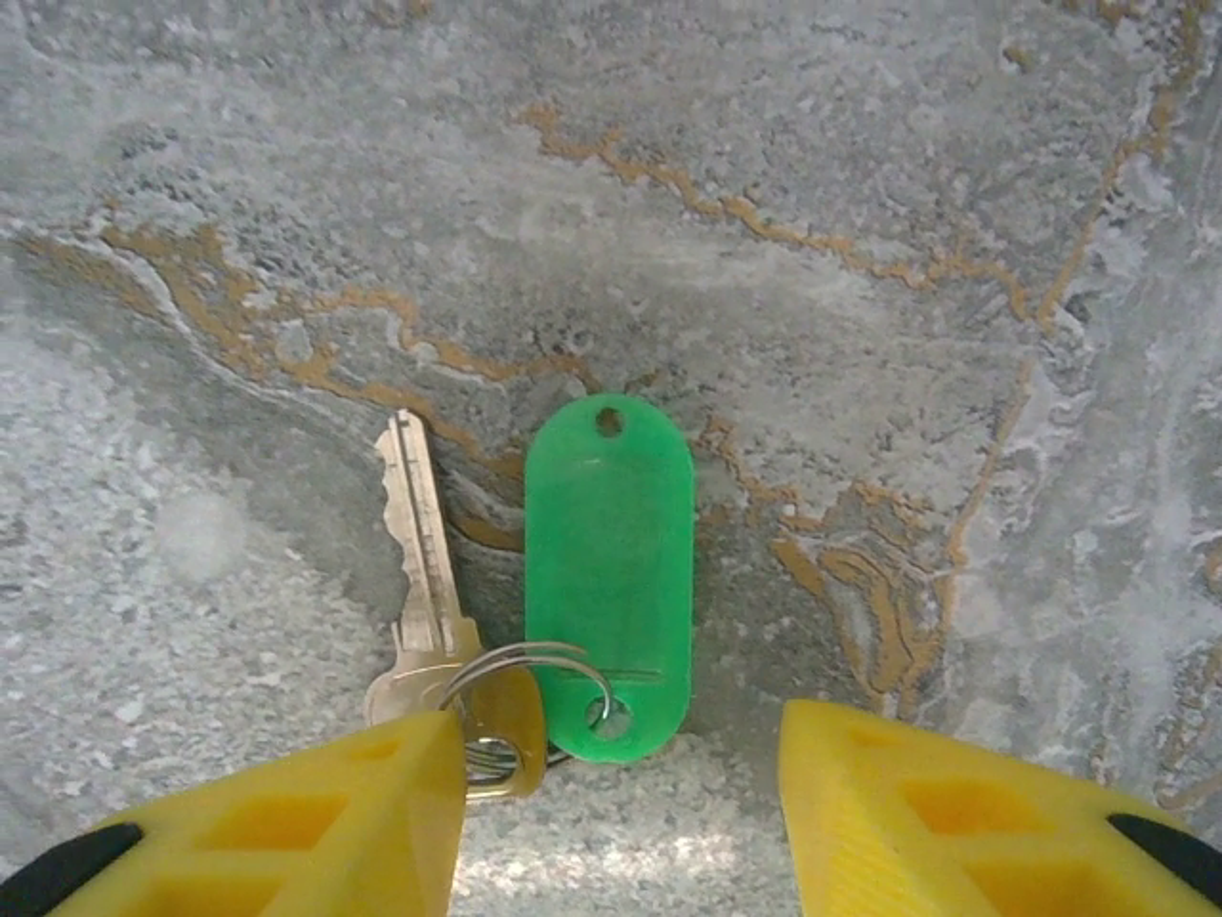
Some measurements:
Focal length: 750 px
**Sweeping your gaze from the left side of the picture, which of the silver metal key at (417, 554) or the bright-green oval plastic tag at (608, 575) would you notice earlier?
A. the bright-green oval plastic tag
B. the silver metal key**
B.

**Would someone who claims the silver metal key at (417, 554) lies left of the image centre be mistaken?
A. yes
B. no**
B.

